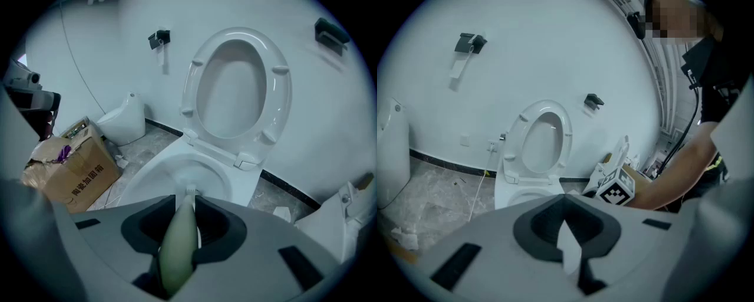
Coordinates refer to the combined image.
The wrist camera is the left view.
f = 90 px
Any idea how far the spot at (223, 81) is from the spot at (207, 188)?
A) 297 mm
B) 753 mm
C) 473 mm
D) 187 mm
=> C
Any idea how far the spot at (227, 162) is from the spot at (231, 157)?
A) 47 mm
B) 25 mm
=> B
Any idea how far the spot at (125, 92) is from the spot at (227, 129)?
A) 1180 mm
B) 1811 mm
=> B
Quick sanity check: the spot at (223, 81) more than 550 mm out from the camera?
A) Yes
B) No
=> B
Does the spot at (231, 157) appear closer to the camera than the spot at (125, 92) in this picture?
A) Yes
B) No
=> A
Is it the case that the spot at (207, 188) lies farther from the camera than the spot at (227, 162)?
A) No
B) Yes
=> B
